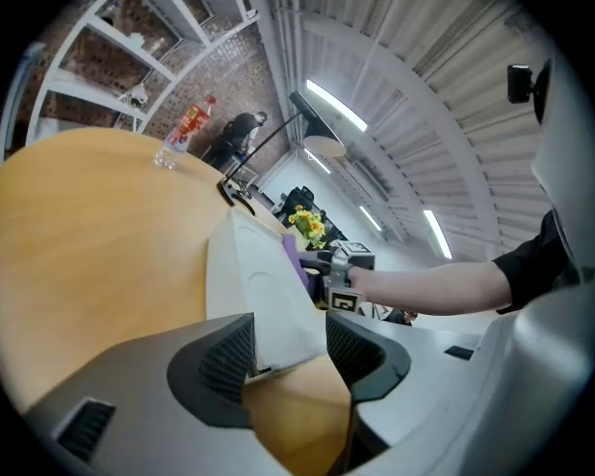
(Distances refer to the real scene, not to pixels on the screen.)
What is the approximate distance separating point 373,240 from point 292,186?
11.508 feet

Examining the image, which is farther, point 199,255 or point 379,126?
point 379,126

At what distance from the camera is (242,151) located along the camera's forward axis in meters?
2.351

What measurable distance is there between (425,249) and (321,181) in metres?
4.012

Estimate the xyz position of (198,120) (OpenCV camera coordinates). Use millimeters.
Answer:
(-243, -289, 259)

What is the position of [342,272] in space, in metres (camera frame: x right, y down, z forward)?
(0.082, 0.063, 0.255)

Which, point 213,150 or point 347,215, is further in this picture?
point 347,215

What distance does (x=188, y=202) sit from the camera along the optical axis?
284 mm

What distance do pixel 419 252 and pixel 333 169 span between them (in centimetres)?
387.8

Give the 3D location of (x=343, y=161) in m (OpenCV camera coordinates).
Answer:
(1.309, -2.176, 3.786)

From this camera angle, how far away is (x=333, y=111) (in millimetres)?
2477

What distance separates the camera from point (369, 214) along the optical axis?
4798 millimetres

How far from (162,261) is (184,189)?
0.246 meters

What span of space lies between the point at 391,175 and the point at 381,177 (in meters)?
0.703

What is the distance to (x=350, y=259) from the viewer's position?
10.71 inches

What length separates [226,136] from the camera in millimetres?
1983

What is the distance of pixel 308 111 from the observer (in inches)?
17.41

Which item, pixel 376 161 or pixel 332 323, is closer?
pixel 332 323

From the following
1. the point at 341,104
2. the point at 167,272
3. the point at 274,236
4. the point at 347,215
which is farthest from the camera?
the point at 347,215

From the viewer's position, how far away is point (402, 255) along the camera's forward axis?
414.2 centimetres

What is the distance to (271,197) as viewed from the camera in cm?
502.7

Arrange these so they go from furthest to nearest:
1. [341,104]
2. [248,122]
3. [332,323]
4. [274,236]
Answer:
[248,122]
[341,104]
[274,236]
[332,323]

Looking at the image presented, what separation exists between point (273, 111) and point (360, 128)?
240.8cm
